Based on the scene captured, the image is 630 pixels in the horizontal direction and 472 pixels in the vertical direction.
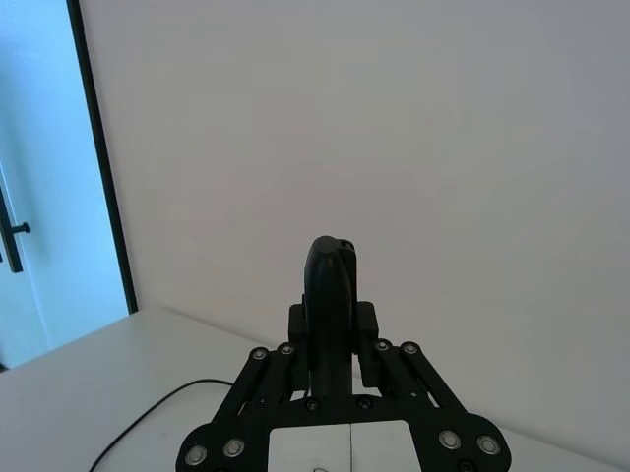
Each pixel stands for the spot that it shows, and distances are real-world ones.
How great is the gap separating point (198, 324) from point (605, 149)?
70.2cm

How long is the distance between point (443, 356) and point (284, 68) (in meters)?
0.46

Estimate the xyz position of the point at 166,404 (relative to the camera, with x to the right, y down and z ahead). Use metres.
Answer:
(-0.208, 0.234, 0.532)

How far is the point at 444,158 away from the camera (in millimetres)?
459

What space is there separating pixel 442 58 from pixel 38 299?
1471 mm

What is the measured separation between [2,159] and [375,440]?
4.749 feet

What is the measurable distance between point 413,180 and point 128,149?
59.1 centimetres

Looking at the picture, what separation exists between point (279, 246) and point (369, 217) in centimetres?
17.5

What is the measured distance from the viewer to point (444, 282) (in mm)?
502

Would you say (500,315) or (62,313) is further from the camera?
(62,313)

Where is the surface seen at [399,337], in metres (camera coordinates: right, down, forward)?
(0.119, 0.147, 0.559)

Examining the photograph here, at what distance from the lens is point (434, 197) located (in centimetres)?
47.7

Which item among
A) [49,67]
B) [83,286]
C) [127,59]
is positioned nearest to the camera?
[127,59]

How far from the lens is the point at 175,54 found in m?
0.63

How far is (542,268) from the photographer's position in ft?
1.43

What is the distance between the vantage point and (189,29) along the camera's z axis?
23.76 inches

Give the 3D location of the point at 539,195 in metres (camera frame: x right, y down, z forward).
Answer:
(0.241, -0.044, 0.416)

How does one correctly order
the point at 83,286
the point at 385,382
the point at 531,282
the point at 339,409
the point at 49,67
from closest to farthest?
the point at 339,409 < the point at 385,382 < the point at 531,282 < the point at 49,67 < the point at 83,286

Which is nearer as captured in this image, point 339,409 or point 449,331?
point 339,409

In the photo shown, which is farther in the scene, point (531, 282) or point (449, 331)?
point (449, 331)

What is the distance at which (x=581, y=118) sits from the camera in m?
0.38

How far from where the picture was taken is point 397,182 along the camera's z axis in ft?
1.63

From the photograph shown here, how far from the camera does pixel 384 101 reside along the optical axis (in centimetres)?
47.6
